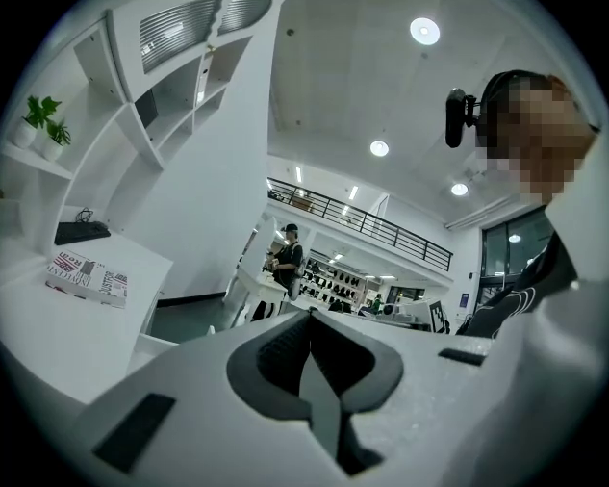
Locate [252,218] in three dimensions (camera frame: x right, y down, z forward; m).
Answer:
(-0.910, -0.429, 2.443)

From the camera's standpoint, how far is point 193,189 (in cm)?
102.3

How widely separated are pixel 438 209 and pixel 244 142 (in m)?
6.747

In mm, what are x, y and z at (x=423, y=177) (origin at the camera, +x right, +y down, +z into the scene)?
(4363, -2410, 4139)

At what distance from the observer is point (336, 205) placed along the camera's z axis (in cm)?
484.3

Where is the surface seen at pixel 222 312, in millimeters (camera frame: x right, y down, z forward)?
(-1236, 1044, 1917)

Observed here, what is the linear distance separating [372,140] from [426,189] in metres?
2.757

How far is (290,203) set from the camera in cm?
480.0

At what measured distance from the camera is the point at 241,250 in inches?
101.28

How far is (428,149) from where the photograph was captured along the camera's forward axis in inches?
127.51

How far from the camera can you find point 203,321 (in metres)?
1.447

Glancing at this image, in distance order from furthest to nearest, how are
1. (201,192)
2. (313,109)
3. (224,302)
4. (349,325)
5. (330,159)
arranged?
(330,159), (313,109), (224,302), (201,192), (349,325)

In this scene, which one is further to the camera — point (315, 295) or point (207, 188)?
point (315, 295)

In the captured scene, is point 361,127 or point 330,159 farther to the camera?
point 330,159

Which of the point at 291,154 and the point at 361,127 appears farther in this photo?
the point at 291,154

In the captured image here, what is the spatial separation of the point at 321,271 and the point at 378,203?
380.4 centimetres

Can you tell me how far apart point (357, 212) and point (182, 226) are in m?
4.763

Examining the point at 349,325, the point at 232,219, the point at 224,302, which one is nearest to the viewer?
the point at 349,325

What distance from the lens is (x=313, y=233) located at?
174.29 inches

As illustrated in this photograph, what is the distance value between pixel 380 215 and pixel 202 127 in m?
5.607

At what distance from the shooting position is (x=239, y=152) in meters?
1.342

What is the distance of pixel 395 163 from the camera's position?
4.226 metres

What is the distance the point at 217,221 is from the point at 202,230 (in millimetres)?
233
